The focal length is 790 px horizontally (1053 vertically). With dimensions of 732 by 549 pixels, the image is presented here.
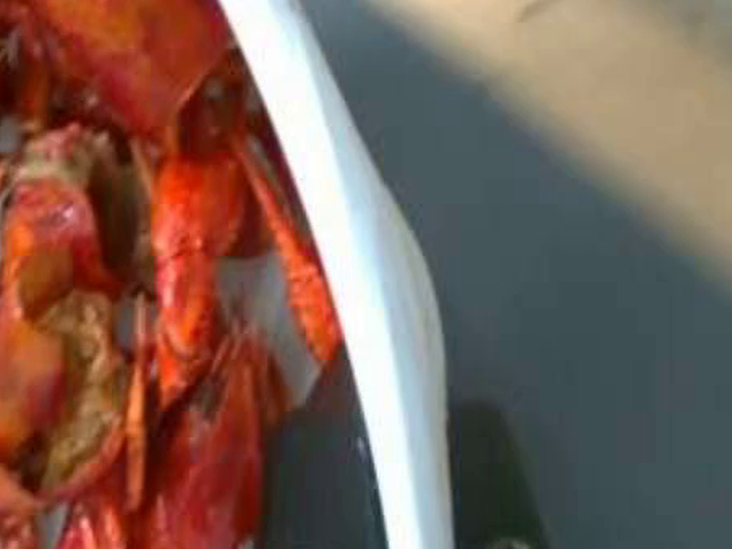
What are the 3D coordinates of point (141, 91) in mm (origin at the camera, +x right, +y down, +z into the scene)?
(-39, -24, 136)

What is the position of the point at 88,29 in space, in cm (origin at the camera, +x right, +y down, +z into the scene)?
(-4.7, -3.1, 13.2)

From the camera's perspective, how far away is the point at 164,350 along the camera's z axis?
145 millimetres

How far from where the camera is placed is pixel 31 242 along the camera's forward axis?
0.142 meters

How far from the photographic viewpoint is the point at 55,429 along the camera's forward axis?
0.144 m

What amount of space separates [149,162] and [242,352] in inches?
1.25

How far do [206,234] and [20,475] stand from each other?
0.166 ft

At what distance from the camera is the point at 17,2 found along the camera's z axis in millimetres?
143

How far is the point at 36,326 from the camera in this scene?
143 millimetres

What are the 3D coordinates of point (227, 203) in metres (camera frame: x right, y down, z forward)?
(-0.026, -0.010, 0.144)

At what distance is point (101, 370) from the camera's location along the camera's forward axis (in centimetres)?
14.6

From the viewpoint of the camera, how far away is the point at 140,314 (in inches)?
5.86

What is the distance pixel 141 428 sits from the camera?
146 mm

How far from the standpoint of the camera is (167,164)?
0.142 m
